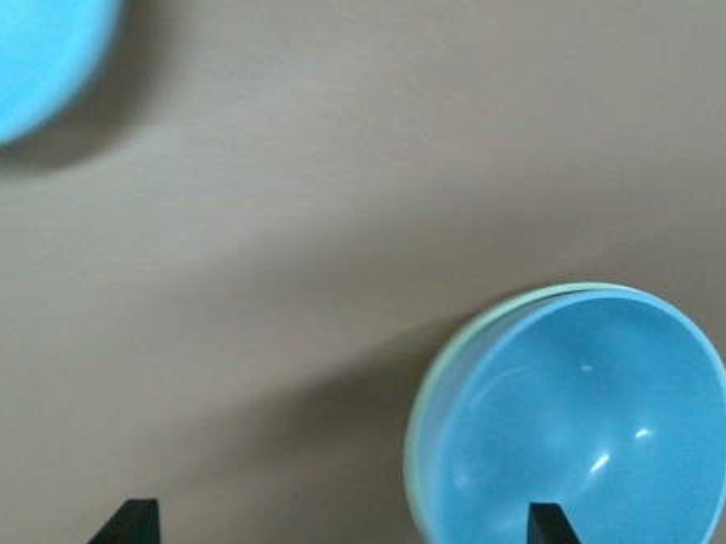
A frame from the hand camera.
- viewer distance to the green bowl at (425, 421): 0.257 metres.
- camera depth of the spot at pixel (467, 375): 0.238 metres.
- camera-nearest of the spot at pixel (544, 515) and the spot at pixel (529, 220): The spot at pixel (544, 515).
